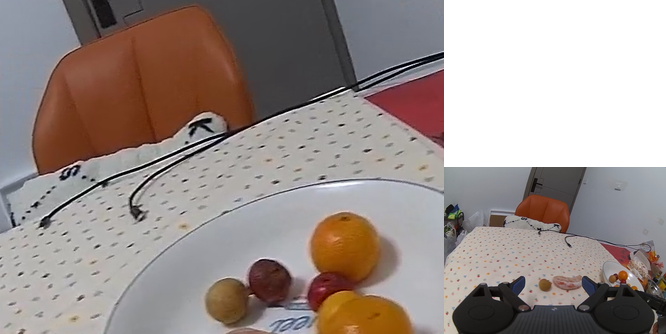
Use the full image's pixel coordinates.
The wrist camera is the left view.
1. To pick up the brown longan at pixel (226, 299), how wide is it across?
Around 2.6 cm
